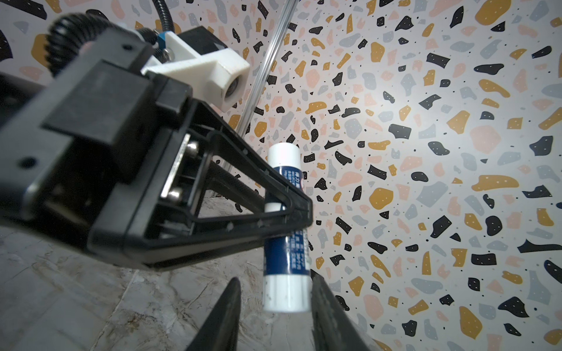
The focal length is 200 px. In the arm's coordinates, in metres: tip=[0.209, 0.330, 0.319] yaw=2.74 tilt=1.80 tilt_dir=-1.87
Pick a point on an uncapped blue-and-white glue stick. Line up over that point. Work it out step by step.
Uncapped blue-and-white glue stick: at (287, 252)
Going straight down, the gripper lands at: (274, 286)
Error right in the image ≈ 0.001 m
Error up in the image ≈ 0.007 m
Image right, in the arm's axes = (cos(yaw), sin(yaw)) = (cos(2.74), sin(2.74)) = (-0.920, 0.391)
Image up, in the arm's axes = (-sin(yaw), cos(yaw)) = (-0.391, -0.920)
Move = error right * image right + error up * image up = 0.001 * (-0.920, 0.391) + 0.007 * (-0.391, -0.920) = (-0.004, -0.006) m
New position = tip + move = (0.209, 0.330) + (-0.004, -0.006) = (0.205, 0.324) m
Distance to move = sqrt((-0.004)^2 + (-0.006)^2) = 0.007 m
Lined up to begin with (within 0.02 m)? 0.007 < 0.02, so yes
